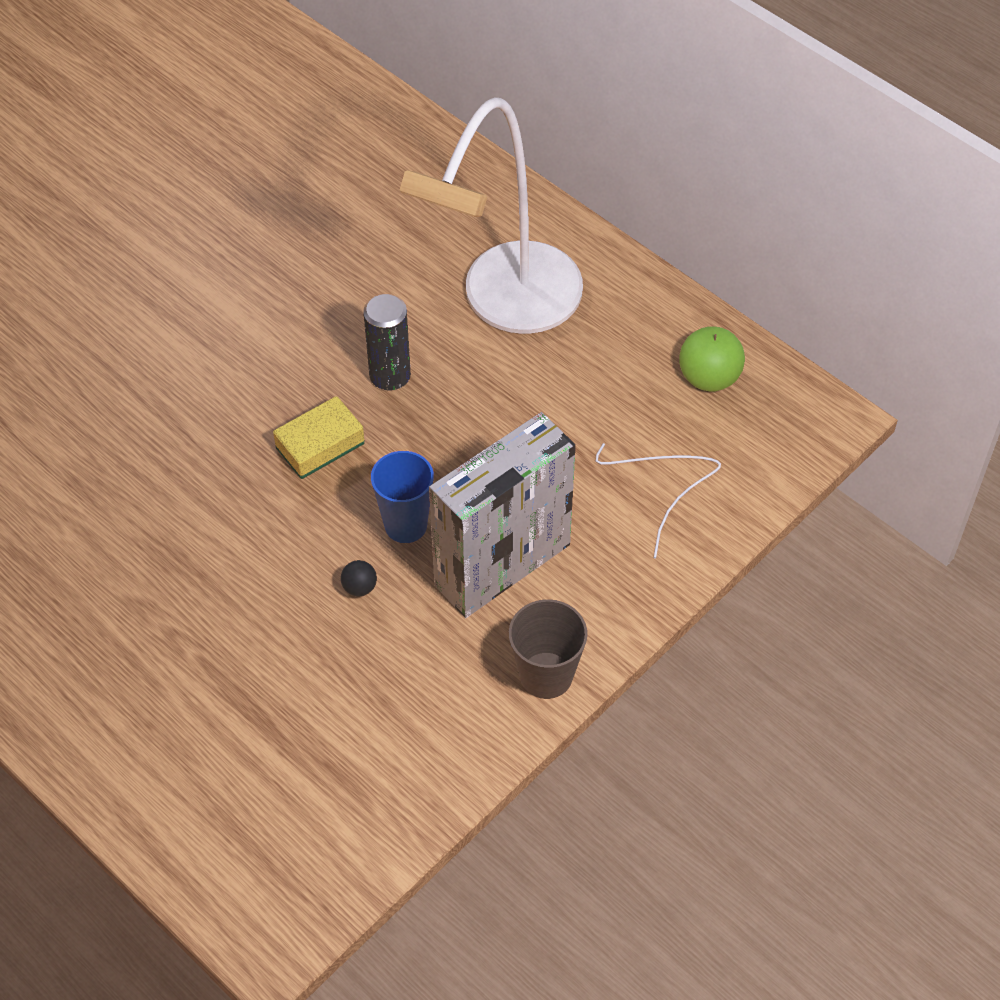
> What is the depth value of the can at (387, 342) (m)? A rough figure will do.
about 2.3 m
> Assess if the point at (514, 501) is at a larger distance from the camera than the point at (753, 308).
no
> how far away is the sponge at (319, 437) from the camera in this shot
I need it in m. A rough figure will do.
about 2.3 m
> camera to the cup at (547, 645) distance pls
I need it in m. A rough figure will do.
about 2.2 m
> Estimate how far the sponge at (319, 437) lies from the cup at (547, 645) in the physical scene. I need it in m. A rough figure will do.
about 0.4 m
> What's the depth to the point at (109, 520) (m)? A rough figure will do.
about 2.3 m
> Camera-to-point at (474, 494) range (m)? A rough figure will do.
about 2.1 m
